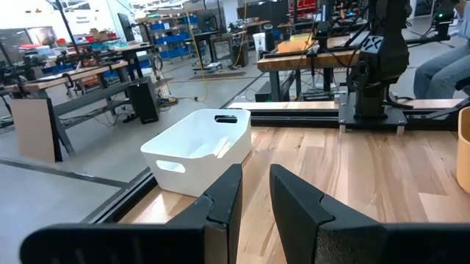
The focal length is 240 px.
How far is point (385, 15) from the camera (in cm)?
41.4
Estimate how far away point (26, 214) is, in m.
1.87
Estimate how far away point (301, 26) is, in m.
2.47
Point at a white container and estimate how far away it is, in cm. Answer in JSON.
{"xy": [188, 171], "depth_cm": 36.2}
